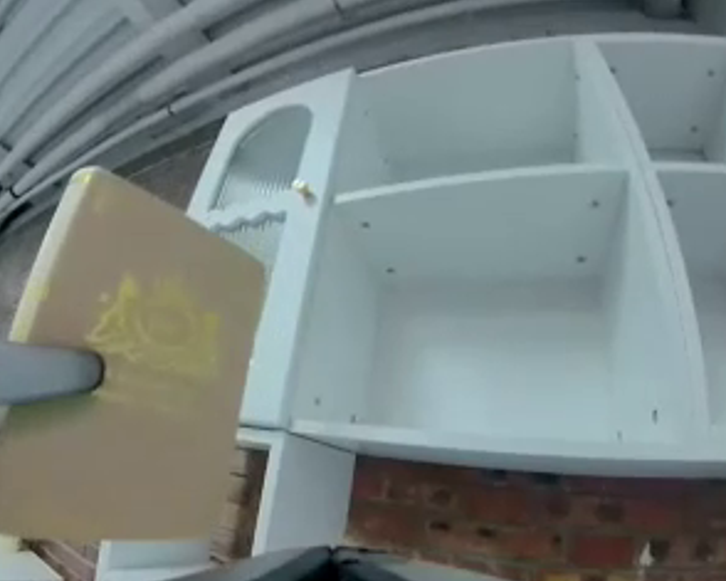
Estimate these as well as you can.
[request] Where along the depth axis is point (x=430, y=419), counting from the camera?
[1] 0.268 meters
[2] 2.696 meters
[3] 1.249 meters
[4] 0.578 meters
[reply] [4]
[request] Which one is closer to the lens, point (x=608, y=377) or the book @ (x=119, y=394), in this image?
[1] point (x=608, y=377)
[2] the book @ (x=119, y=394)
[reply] [2]
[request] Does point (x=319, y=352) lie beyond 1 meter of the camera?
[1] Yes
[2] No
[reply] [2]
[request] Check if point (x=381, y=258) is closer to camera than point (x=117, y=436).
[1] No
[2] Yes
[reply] [1]
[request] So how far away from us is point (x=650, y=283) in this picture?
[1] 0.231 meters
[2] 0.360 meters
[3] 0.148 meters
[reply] [2]
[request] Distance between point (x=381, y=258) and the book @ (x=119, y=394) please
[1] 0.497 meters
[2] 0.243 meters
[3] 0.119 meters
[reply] [1]
